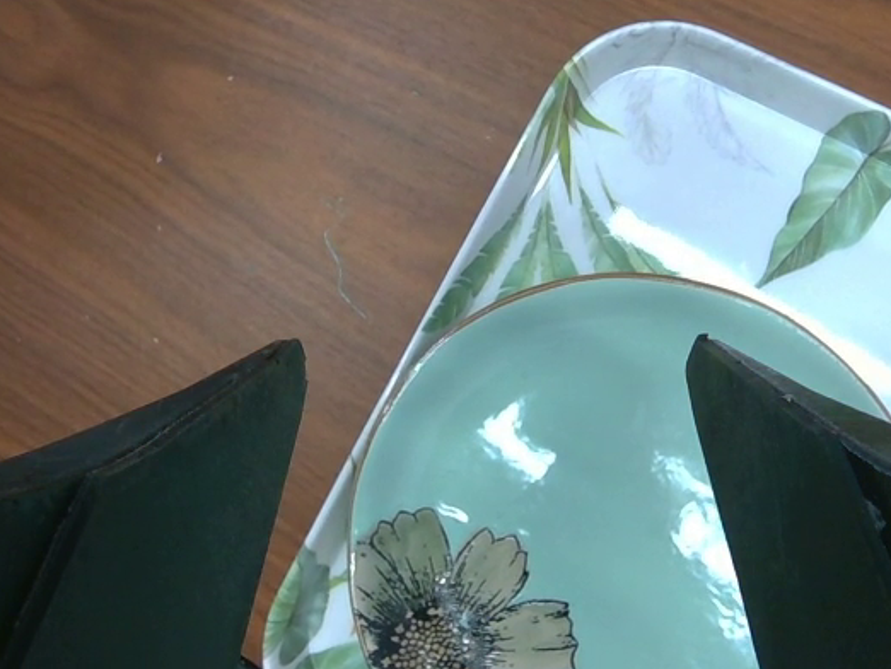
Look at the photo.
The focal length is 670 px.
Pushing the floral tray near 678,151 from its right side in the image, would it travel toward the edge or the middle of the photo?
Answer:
the middle
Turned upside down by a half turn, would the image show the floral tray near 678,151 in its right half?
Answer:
no
